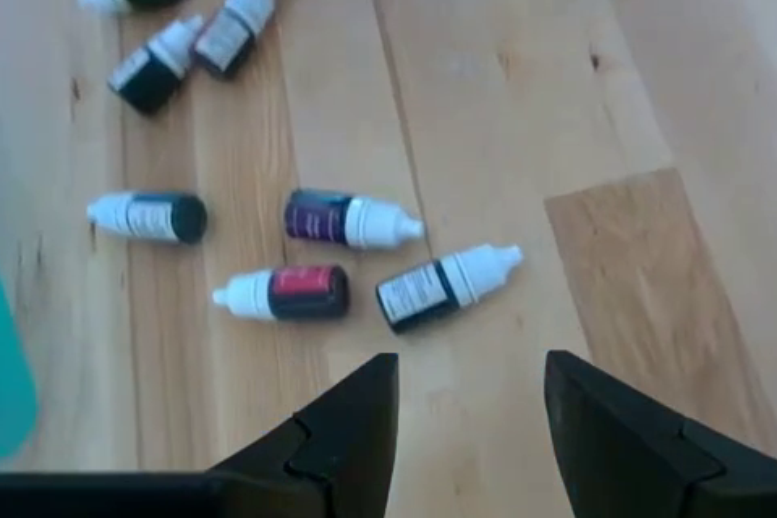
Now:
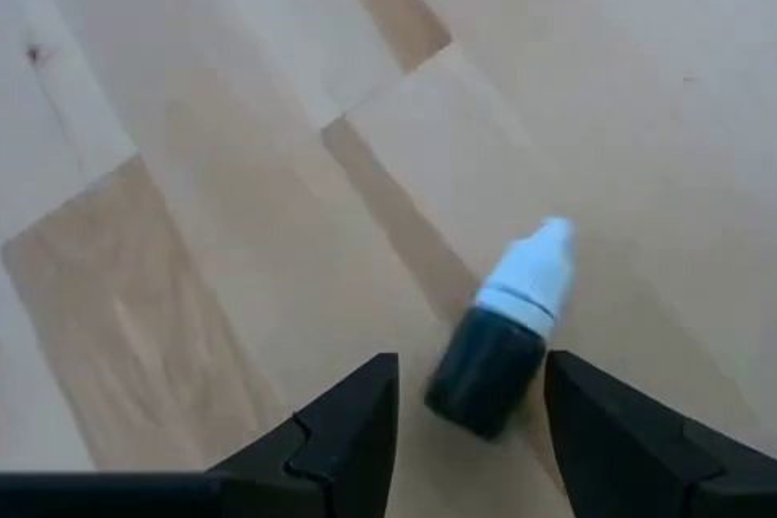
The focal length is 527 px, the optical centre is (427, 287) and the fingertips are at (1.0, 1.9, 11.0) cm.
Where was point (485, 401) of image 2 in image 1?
out of view
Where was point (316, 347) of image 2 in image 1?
out of view
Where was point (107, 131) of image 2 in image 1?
[651, 140]
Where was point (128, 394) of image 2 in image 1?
[639, 347]
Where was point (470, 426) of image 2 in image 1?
out of view
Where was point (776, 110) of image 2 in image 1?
out of view
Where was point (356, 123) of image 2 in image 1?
out of view
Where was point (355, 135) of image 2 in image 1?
out of view
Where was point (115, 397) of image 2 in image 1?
[627, 346]
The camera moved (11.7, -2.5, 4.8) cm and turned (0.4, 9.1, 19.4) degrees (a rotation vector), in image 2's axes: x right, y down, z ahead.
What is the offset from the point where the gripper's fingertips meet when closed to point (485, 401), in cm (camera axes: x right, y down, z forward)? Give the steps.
Match in image 1: out of view, so can't triangulate
Depth ~ 10.0 cm
Right of the camera = (x - centre x) * depth / focal length = (485 - 427) * 10.0 / 527 = 1.1 cm
Down from the camera = (y - centre y) * depth / focal length = (401 - 287) * 10.0 / 527 = 2.2 cm
From the fingertips = (right, down, depth) - fingertips = (1.1, 2.2, 10.0) - (1.0, 1.9, 11.0) = (0.1, 0.3, -1.0) cm
Is that point where the fingertips would close? yes
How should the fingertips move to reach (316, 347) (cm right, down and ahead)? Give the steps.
Match in image 1: out of view, so can't triangulate
Depth ~ 12.5 cm
Right of the camera = (x - centre x) * depth / focal length = (316 - 427) * 12.5 / 527 = -2.6 cm
Down from the camera = (y - centre y) * depth / focal length = (347 - 287) * 12.5 / 527 = 1.4 cm
From the fingertips = (right, down, depth) - fingertips = (-2.6, 1.4, 12.5) - (1.0, 1.9, 11.0) = (-3.6, -0.5, 1.5) cm
Is that point where the fingertips would close? no
